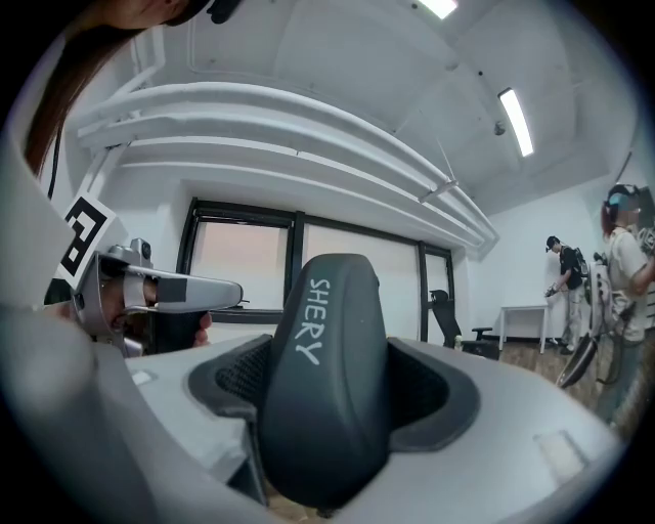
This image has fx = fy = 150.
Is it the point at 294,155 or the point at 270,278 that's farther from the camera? The point at 270,278 is the more distant one.
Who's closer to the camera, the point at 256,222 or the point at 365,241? the point at 256,222
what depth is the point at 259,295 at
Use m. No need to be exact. Estimated at 1.2 meters.
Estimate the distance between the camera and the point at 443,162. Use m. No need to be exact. I'd estimate 2.1 meters.
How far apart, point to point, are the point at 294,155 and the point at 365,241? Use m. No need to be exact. Somewhere around 1.1 meters.
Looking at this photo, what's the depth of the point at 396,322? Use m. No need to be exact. Estimated at 1.7 meters.
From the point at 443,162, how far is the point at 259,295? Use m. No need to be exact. It's about 3.5 meters.
